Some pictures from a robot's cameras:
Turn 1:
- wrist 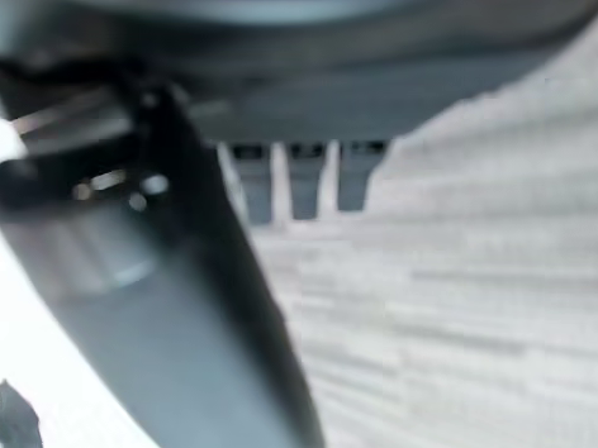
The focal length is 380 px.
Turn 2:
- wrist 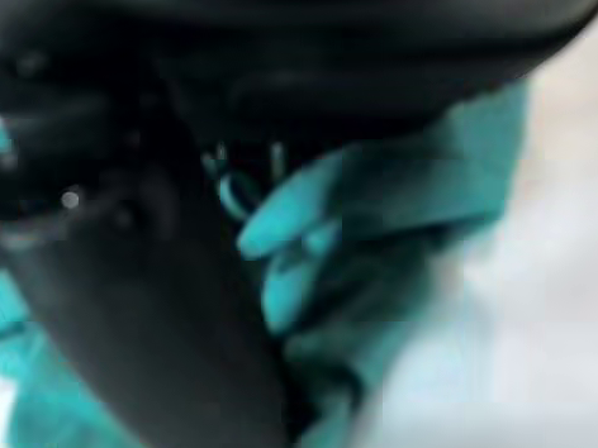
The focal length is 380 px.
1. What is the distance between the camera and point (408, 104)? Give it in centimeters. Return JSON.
{"result_cm": 7.3}
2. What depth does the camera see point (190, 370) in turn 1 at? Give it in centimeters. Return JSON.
{"result_cm": 6.7}
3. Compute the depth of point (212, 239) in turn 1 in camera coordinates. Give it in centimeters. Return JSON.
{"result_cm": 6.5}
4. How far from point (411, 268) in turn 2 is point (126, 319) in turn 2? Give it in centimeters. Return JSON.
{"result_cm": 10.4}
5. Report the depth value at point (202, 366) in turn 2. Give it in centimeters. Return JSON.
{"result_cm": 7.1}
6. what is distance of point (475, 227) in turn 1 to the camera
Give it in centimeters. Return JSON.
{"result_cm": 64.0}
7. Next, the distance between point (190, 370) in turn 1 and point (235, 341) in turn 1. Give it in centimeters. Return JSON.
{"result_cm": 0.9}
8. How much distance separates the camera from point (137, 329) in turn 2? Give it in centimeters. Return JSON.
{"result_cm": 6.2}
